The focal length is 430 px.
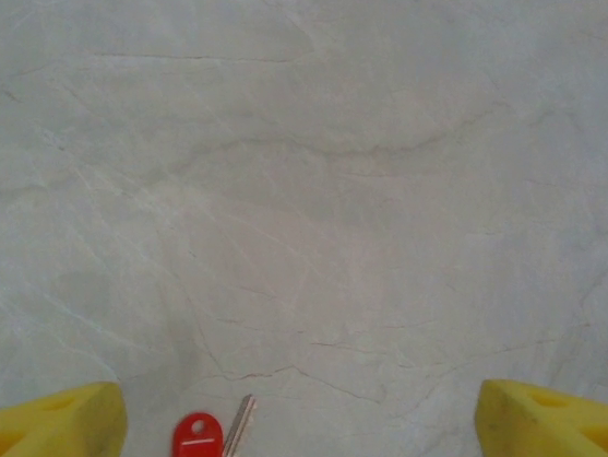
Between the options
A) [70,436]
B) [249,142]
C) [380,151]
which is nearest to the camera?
[70,436]

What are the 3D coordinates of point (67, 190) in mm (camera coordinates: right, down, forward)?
(-100, -16, 179)

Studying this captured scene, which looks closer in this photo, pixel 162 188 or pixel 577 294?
pixel 162 188

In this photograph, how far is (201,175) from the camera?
0.208m

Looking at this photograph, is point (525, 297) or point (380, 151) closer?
point (380, 151)

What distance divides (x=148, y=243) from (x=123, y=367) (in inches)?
2.15

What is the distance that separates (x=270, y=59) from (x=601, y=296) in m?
0.326

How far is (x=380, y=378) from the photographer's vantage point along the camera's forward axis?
24.0cm

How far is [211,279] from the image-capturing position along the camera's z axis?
203mm

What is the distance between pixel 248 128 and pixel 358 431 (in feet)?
0.563

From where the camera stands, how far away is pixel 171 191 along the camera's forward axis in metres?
0.200

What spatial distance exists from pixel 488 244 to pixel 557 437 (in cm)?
24.8

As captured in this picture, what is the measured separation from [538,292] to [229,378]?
0.240 meters

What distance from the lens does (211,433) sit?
189 mm

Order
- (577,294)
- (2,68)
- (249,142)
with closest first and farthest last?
(2,68) < (249,142) < (577,294)

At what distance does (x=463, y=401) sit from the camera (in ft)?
0.876

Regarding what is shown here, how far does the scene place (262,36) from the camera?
23.5cm

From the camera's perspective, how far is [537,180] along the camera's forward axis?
0.334m

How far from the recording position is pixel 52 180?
17.7cm

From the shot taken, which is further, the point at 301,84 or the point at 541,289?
the point at 541,289

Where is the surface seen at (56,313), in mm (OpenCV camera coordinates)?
(-101, 34, 170)

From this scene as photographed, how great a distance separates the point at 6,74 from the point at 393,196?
203 mm

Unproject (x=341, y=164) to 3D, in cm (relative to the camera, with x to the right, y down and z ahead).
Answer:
(2.1, -3.7, 24.8)
